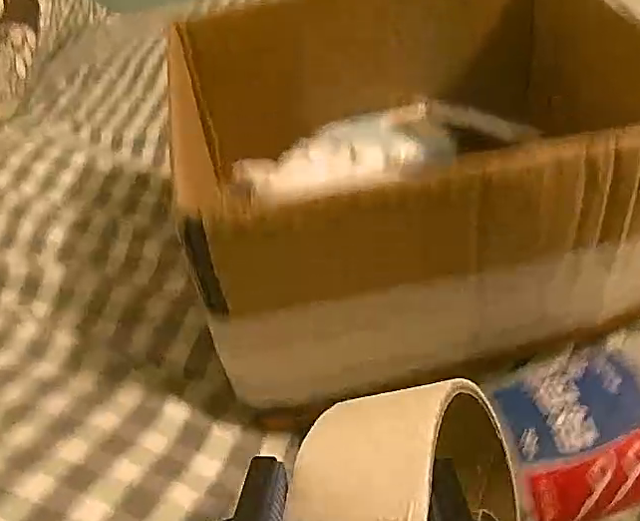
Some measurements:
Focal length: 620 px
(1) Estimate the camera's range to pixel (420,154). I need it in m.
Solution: ~0.323m.
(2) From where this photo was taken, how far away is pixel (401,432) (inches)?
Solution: ~4.5in.
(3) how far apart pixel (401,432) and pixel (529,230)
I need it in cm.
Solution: ~10.3cm.
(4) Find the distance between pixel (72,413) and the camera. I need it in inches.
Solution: ~7.5in.
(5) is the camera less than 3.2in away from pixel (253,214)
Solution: No.
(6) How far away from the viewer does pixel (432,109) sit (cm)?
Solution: ~35.7cm.
